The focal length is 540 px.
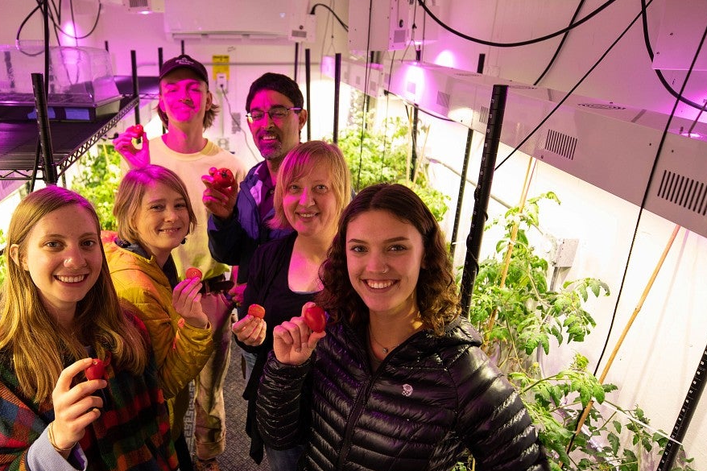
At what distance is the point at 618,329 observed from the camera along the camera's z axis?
2461 mm

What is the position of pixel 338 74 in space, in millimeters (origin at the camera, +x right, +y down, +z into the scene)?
(-129, -1091, 3820)

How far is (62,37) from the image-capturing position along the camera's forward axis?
4.58 meters

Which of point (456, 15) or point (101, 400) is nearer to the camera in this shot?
point (101, 400)

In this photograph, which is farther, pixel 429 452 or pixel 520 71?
pixel 520 71

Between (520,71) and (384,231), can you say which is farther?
(520,71)

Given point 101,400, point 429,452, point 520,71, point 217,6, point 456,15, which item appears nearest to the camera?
point 101,400

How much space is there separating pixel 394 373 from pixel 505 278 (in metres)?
1.52

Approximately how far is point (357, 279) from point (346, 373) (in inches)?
9.6

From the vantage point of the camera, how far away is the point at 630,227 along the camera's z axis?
7.96ft

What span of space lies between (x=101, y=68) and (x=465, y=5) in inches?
106

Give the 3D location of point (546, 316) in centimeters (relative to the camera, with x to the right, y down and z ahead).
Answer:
(80, 36, 242)

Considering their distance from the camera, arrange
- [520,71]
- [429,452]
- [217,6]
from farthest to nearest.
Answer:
[217,6] → [520,71] → [429,452]

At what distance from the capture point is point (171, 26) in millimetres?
5548

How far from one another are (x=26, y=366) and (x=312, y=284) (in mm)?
918

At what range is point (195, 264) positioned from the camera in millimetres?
2510

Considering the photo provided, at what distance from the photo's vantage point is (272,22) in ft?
18.6

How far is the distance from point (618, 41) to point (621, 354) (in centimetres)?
129

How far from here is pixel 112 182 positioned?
379 cm

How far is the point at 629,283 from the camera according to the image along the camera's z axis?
2.42 m

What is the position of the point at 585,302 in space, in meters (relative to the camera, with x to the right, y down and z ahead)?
(1.00, 0.31, 2.56)

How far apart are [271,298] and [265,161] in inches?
36.3

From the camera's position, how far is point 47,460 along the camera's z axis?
1044mm
